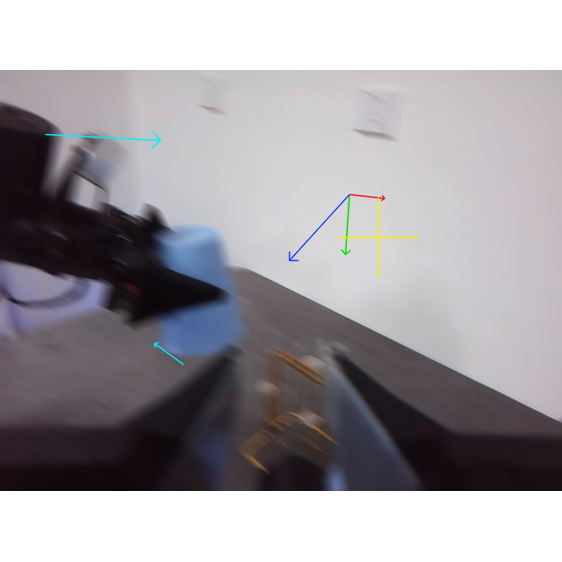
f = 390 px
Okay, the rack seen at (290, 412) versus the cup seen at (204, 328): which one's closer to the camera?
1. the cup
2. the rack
1. the cup
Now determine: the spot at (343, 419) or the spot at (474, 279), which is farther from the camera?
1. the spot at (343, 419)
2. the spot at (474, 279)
2. the spot at (474, 279)
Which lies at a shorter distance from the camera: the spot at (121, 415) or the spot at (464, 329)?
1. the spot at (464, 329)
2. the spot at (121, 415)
2. the spot at (121, 415)
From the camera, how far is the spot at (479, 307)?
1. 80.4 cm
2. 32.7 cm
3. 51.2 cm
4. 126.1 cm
1. 80.4 cm
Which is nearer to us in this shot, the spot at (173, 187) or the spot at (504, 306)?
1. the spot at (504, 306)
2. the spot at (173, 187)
1. the spot at (504, 306)
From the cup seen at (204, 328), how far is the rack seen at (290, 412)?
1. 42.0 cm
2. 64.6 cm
1. 42.0 cm
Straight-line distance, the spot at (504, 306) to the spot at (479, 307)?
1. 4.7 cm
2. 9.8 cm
1. 4.7 cm
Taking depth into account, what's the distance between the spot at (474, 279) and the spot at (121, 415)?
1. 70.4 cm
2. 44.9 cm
1. 70.4 cm
